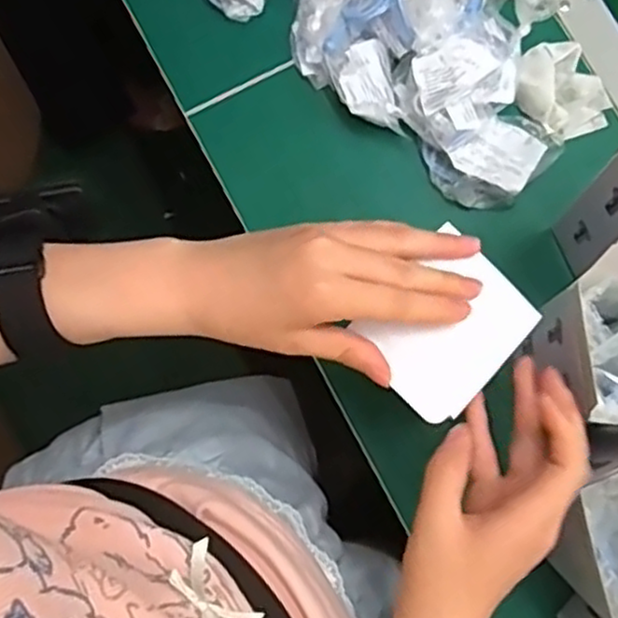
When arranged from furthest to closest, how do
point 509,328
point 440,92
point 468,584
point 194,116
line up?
point 194,116
point 440,92
point 509,328
point 468,584

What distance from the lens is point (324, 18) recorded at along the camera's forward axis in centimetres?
54.5

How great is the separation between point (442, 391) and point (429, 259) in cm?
6.7

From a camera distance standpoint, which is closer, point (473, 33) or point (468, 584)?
point (468, 584)

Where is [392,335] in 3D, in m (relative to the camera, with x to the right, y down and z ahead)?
(0.043, 0.013, 0.371)

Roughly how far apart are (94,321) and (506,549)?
0.220m

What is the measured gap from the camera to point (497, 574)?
33.3 centimetres

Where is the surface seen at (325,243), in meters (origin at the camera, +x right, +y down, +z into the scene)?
(0.008, -0.031, 0.345)

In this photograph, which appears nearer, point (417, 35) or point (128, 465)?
point (128, 465)

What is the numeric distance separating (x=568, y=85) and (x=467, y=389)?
30.4cm

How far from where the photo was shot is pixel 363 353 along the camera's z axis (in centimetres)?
36.3

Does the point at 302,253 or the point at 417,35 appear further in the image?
the point at 417,35

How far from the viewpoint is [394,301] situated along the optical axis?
0.346 meters

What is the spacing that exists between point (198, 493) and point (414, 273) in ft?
0.511

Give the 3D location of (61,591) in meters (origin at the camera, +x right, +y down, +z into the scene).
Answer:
(-0.074, 0.086, 0.238)

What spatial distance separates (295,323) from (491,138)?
0.267m

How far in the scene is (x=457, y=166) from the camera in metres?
0.529

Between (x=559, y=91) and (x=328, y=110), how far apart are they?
18.1 centimetres

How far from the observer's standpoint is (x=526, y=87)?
1.776ft

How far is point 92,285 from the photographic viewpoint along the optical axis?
360mm

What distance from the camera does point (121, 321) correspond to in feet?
1.197

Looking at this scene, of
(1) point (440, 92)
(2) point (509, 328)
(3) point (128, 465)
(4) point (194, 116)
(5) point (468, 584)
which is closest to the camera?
(5) point (468, 584)

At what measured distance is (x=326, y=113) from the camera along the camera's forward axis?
567mm
